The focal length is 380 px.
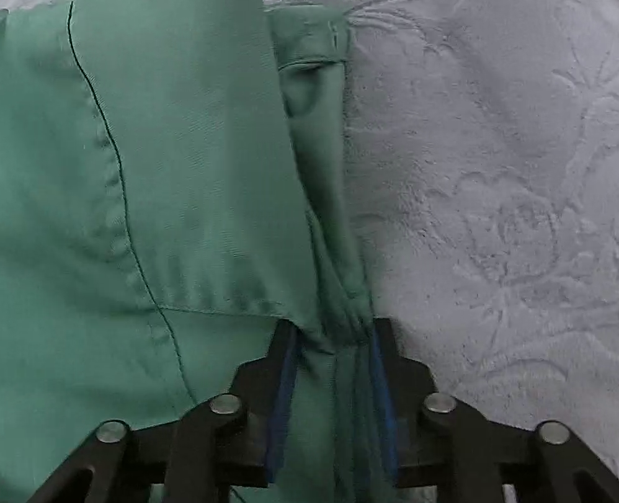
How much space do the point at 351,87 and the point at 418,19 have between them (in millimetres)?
33

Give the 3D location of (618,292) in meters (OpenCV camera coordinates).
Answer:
(0.089, 0.013, 0.084)

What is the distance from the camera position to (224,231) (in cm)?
10.6

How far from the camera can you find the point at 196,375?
11.8 centimetres

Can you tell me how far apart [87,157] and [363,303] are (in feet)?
0.35

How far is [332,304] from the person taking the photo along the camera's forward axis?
108 mm

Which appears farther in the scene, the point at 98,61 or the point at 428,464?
the point at 98,61

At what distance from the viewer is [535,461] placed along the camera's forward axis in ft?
0.20

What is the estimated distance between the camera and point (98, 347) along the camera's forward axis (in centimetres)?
12.4

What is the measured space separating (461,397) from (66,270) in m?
0.14

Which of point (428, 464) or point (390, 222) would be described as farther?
point (390, 222)

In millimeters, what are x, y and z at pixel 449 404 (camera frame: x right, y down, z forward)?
(30, 34, 75)

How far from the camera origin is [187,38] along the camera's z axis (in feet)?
0.32

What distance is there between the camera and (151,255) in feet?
0.39

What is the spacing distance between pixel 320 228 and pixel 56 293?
10.6 centimetres

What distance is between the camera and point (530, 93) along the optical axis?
9.3 cm

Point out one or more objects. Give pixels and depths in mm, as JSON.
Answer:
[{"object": "green garment", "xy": [108, 210], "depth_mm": 118}]

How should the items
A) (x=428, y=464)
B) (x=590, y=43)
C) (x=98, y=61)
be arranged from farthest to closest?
(x=98, y=61) → (x=590, y=43) → (x=428, y=464)
